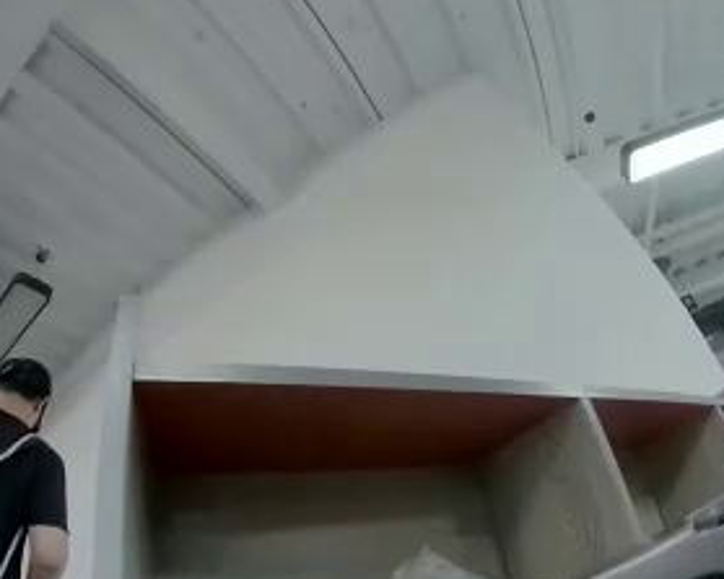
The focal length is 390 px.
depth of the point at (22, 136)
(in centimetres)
Around 132.1 cm.
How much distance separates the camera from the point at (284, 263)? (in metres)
Maybe 1.479 m.
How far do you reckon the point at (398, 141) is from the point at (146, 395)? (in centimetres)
It comes to 156.5 cm.
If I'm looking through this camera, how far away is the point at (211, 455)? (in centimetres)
22.9 cm or so.
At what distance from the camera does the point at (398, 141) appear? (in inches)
62.2 in or so.
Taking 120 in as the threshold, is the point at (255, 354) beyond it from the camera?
no
